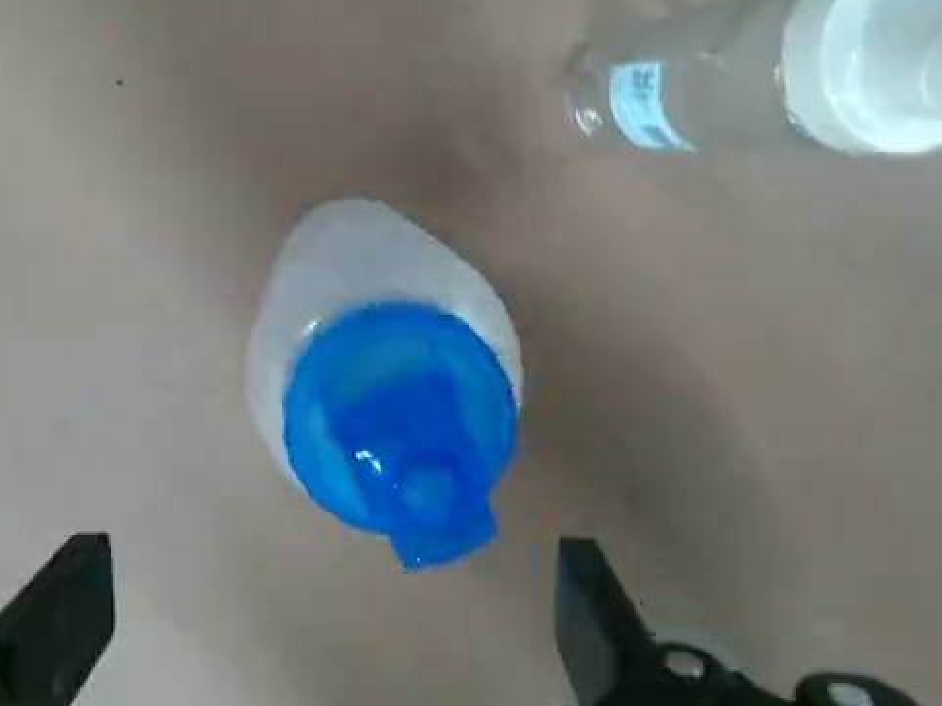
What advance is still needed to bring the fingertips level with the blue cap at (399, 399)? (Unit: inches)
1.4 inches forward.
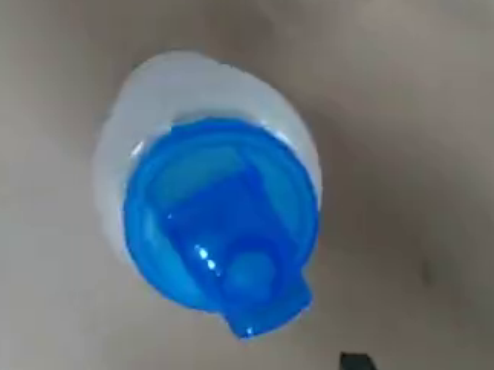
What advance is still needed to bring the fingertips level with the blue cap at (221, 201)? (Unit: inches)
1.0 inches forward.
